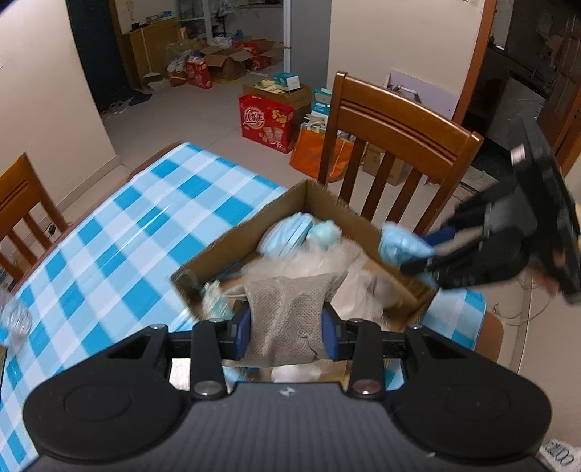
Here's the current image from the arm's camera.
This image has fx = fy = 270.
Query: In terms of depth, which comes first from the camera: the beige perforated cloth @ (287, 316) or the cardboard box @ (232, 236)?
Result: the beige perforated cloth
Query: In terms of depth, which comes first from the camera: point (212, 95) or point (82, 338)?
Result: point (82, 338)
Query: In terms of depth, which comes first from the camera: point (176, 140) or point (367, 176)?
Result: point (367, 176)
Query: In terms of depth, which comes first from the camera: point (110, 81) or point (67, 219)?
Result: point (67, 219)
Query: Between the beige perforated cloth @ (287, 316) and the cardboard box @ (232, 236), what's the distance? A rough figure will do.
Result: 0.2m
